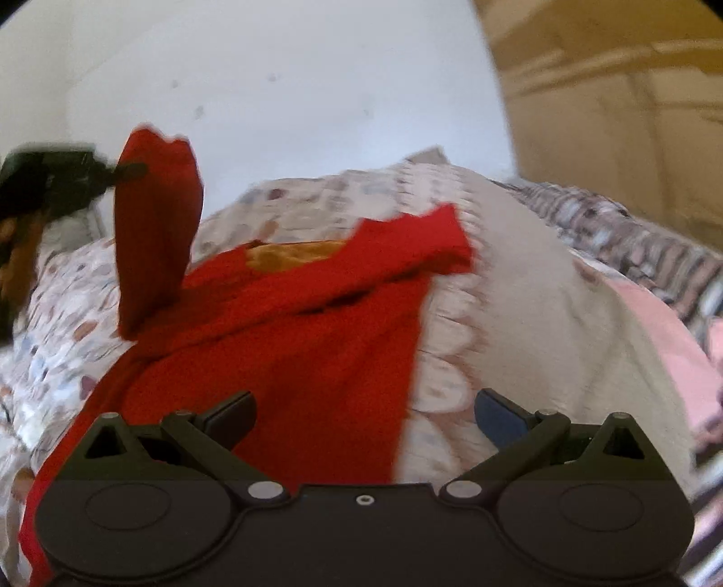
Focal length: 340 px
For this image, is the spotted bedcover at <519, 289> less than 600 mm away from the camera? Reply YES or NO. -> YES
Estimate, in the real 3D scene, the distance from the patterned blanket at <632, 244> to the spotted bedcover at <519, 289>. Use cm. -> 23.2 cm
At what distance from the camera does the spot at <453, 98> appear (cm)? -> About 120.7 cm.
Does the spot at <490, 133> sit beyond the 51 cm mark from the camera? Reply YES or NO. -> YES
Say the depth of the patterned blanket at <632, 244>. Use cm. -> Looks like 31.9 cm.
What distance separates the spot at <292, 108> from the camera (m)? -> Estimated at 1.270 m.
